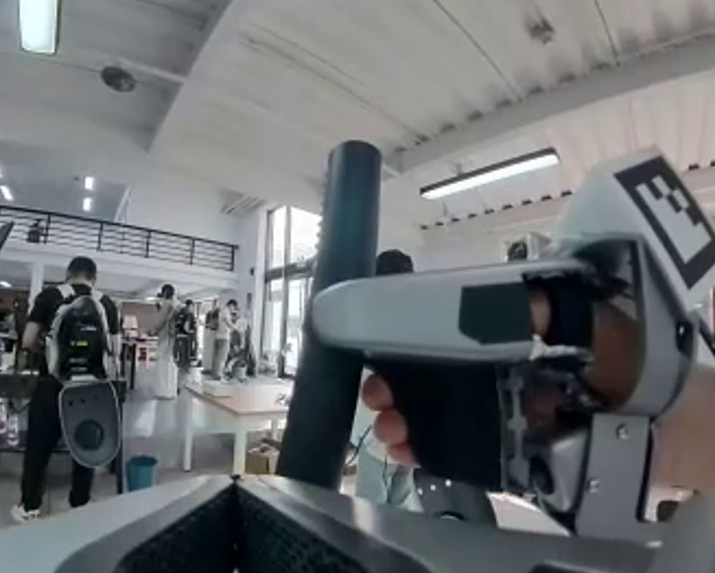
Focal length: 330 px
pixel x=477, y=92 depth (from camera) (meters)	2.17
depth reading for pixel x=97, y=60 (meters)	1.37
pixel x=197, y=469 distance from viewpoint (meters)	2.19
